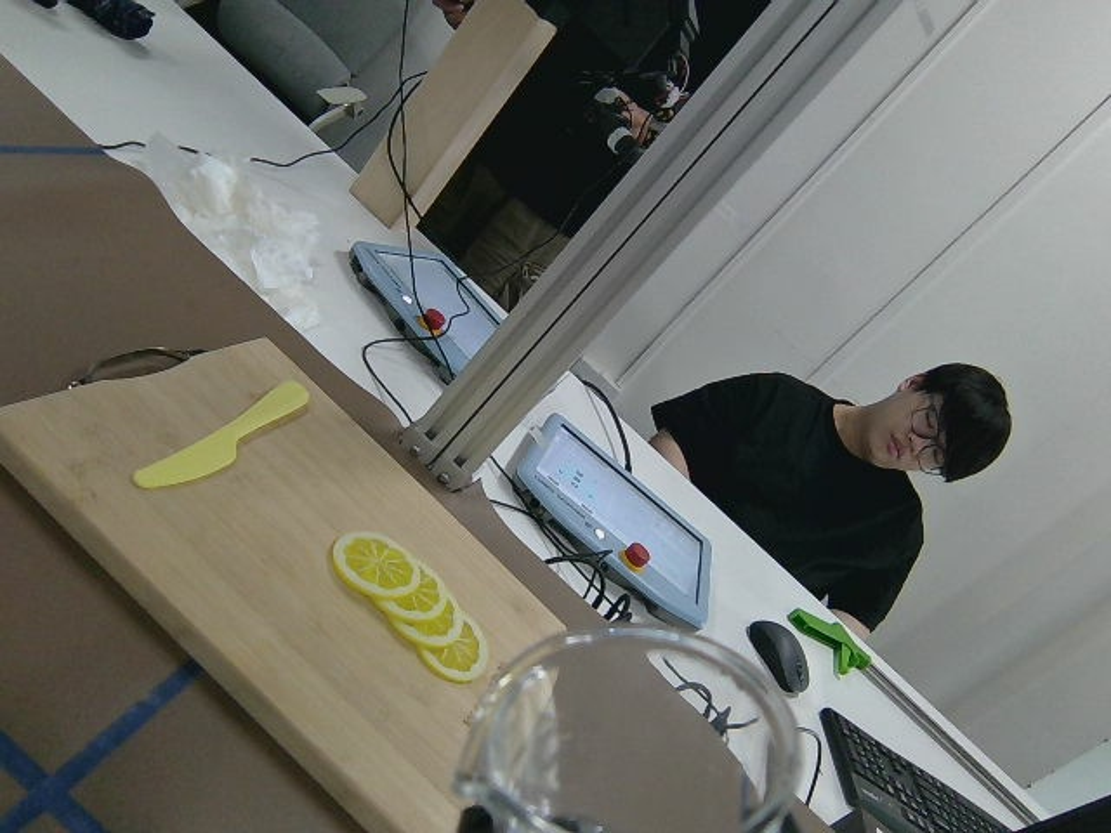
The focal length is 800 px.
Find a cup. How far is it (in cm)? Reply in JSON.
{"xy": [615, 729], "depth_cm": 14.0}
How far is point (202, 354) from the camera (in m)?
0.561
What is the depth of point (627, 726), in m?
0.141
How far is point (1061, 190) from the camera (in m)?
2.155
